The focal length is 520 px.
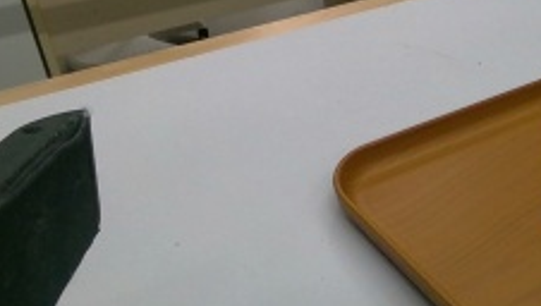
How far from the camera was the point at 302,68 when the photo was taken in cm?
39.1

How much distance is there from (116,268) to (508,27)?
13.91 inches

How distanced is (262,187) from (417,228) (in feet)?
0.265

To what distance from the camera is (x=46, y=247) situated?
0.078 meters

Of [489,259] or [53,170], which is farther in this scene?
[489,259]

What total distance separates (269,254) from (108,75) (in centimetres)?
31.1

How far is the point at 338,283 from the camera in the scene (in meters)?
0.209

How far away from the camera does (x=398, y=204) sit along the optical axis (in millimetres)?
240

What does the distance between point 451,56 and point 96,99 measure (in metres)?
0.265

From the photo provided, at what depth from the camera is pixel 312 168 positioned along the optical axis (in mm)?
277

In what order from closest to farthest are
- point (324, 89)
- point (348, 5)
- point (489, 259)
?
1. point (489, 259)
2. point (324, 89)
3. point (348, 5)

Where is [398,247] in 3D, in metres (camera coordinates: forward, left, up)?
(0.206, -0.050, -0.036)

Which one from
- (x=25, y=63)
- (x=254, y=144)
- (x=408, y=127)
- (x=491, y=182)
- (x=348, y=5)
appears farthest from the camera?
(x=25, y=63)

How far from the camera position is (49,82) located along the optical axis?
47.1cm

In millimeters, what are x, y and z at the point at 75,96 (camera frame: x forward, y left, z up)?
(395, 149, 43)

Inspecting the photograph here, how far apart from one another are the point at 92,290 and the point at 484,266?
158 mm

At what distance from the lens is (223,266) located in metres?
0.224

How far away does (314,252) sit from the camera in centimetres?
22.5

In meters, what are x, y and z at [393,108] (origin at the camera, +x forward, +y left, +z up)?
(0.321, -0.077, 0.028)

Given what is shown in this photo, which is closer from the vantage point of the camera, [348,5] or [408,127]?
[408,127]

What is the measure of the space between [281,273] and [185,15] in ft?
4.273

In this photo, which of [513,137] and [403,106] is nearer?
[513,137]

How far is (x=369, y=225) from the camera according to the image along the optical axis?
0.218 meters
